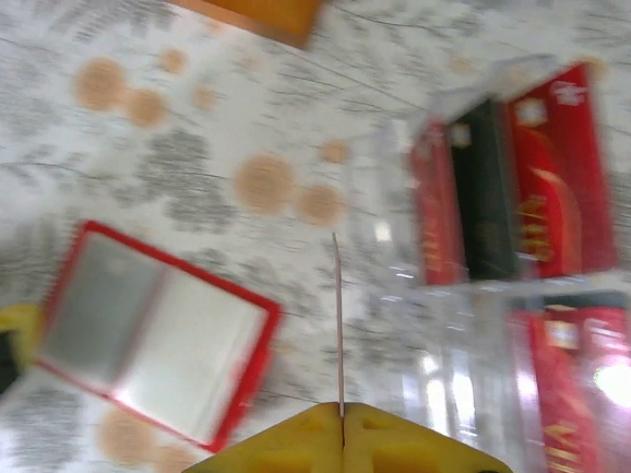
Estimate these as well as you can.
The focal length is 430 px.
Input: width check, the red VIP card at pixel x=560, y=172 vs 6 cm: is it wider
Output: nope
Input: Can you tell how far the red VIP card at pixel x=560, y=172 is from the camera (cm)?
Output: roughly 17.8 cm
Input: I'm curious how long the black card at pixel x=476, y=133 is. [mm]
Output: roughly 83 mm
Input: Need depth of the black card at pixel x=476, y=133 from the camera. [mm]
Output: roughly 202 mm
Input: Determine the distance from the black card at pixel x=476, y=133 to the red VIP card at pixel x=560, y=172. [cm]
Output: roughly 4.4 cm
